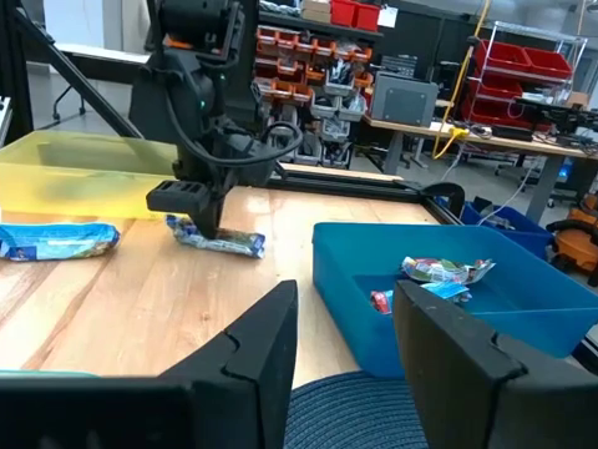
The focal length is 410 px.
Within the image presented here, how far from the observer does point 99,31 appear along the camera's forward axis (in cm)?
451.8

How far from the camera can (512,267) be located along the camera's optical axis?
0.491 meters

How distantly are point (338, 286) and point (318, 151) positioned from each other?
2.074m

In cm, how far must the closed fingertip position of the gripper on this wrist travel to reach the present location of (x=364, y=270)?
40.3

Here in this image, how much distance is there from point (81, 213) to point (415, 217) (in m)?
0.532

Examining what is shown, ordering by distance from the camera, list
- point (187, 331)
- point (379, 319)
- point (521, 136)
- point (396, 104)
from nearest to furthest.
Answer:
1. point (379, 319)
2. point (187, 331)
3. point (396, 104)
4. point (521, 136)

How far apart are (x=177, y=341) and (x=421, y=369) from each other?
1.001ft

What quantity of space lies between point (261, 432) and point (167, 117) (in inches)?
12.75

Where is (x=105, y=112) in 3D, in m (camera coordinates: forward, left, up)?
(0.692, 0.330, 0.190)

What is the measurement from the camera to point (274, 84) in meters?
2.313

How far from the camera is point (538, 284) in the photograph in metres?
0.450

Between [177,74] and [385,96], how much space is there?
2.040 metres

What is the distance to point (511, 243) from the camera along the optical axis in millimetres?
500

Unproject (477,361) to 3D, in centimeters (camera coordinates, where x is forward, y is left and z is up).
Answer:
(6.4, -2.9, -2.2)

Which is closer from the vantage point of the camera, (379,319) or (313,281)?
(379,319)

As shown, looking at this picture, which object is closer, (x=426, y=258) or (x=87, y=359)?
(x=87, y=359)

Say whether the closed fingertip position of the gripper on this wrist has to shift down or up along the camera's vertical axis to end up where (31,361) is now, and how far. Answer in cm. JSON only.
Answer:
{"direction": "down", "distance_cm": 8.6}

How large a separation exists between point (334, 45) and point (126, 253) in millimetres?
2083

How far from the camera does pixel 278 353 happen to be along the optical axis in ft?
0.240

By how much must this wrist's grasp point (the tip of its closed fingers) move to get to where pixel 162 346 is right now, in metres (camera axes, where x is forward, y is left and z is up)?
(0.236, 0.129, -0.085)

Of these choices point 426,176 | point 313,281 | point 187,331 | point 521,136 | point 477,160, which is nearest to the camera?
point 187,331

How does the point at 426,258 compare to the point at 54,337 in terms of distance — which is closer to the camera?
the point at 54,337

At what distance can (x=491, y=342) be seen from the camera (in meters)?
0.069

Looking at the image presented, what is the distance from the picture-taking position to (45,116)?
11.444ft

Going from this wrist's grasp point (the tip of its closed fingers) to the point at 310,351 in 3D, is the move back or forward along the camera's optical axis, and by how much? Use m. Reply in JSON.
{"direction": "forward", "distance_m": 0.251}

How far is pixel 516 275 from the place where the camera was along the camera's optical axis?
18.98 inches

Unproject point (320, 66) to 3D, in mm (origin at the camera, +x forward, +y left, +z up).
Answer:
(2294, -125, 899)
